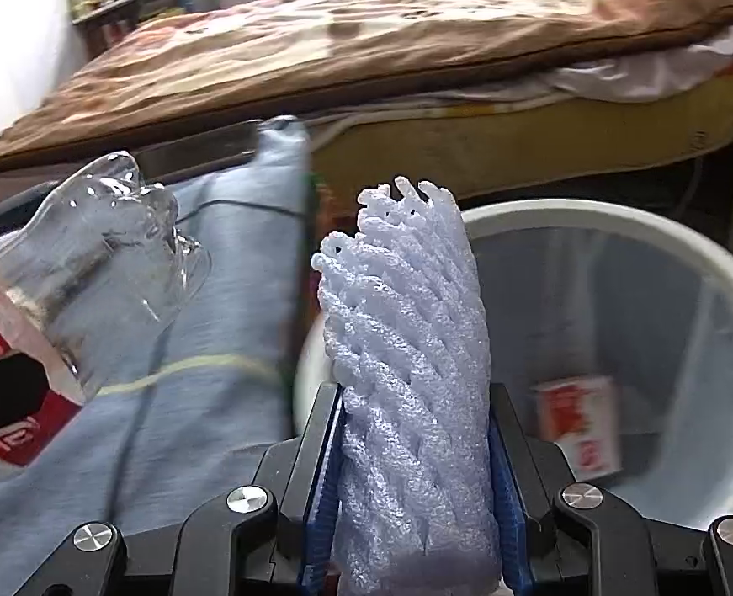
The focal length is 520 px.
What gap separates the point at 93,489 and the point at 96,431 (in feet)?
0.126

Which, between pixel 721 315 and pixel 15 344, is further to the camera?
pixel 721 315

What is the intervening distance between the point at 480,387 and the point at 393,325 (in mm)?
23

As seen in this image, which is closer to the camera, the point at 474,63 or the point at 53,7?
the point at 474,63

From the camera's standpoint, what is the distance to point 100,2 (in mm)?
2137

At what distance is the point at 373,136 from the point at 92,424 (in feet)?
2.119

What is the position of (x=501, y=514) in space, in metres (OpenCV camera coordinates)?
(0.022, 0.036, 0.080)

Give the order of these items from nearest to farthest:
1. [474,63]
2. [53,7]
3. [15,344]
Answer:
[15,344] → [474,63] → [53,7]

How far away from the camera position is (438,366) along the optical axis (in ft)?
0.326

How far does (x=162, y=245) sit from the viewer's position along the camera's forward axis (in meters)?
0.152

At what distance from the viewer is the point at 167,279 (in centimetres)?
15.4

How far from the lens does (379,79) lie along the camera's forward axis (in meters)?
0.762

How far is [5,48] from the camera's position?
5.371 ft

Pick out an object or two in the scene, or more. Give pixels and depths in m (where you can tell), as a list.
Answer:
- pale lilac foam net sleeve (409, 379)
- red-and-white packet (577, 417): 0.329 m

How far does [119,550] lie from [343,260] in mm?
86

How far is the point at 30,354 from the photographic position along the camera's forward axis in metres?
0.124

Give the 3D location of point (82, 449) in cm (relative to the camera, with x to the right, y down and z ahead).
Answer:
(-15.3, 8.2, 24.2)

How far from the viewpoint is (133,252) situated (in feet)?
0.479
